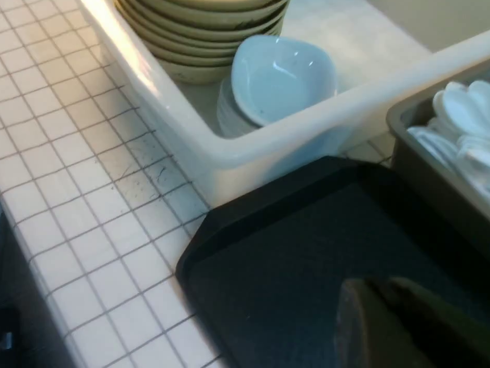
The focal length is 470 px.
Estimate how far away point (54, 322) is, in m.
0.448
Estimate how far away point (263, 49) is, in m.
0.561
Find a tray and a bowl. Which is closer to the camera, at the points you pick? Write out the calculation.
Tray: pixel (335, 224), depth: about 51.3 cm
Bowl: pixel (282, 73), depth: about 56.8 cm
Compare the depths: 51.3 < 56.8
Answer: tray
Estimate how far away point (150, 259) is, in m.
0.483
